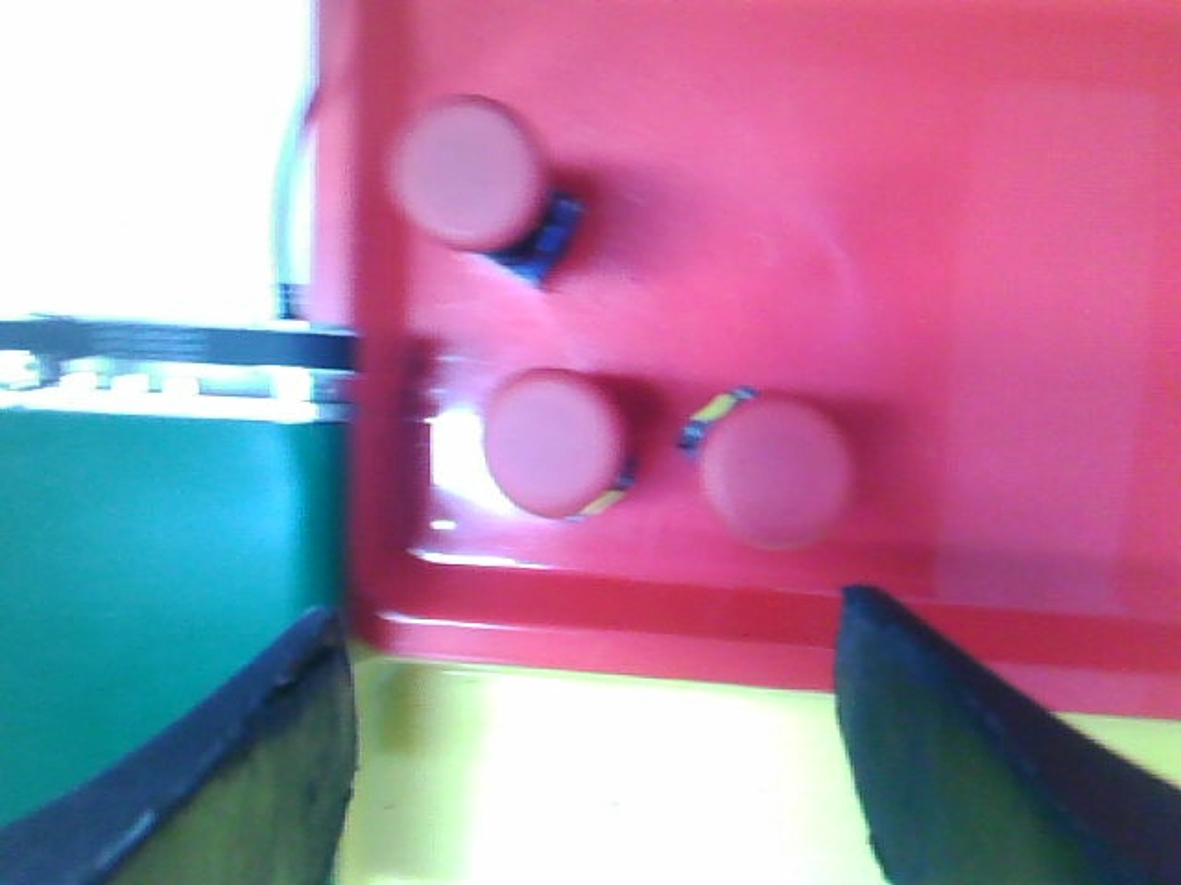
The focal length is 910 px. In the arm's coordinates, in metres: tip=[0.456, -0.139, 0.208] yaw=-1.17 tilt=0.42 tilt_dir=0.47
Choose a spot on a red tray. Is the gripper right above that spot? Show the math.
Red tray: pixel (895, 212)
Where the gripper would land: (619, 550)
Offset right in the image ≈ 0.092 m
Offset up in the image ≈ 0.108 m
Image right, in the arm's axes = (cos(yaw), sin(yaw)) = (cos(-1.17), sin(-1.17)) = (0.390, -0.921)
Image up, in the arm's axes = (-sin(yaw), cos(yaw)) = (0.921, 0.390)
Move = offset right × image right + offset up × image up = 0.092 × (0.390, -0.921) + 0.108 × (0.921, 0.390) = (0.135, -0.043) m
Target = tip + move = (0.456, -0.139) + (0.135, -0.043) = (0.591, -0.182) m
Length of the move = √(0.135² + (-0.043)²) = 0.142 m
Lined up (within 0.02 m)? 0.142 ≥ 0.02, so no
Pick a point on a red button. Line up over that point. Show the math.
Red button: pixel (469, 166)
Where the gripper would land: (619, 550)
Offset right in the image ≈ -0.033 m
Offset up in the image ≈ 0.101 m
Image right, in the arm's axes = (cos(yaw), sin(yaw)) = (cos(-1.17), sin(-1.17)) = (0.390, -0.921)
Image up, in the arm's axes = (-sin(yaw), cos(yaw)) = (0.921, 0.390)
Move = offset right × image right + offset up × image up = -0.033 × (0.390, -0.921) + 0.101 × (0.921, 0.390) = (0.080, 0.070) m
Target = tip + move = (0.456, -0.139) + (0.080, 0.070) = (0.536, -0.069) m
Length of the move = √(0.080² + 0.070²) = 0.106 m
Lined up before moving (within 0.02 m)? 0.106 ≥ 0.02, so no
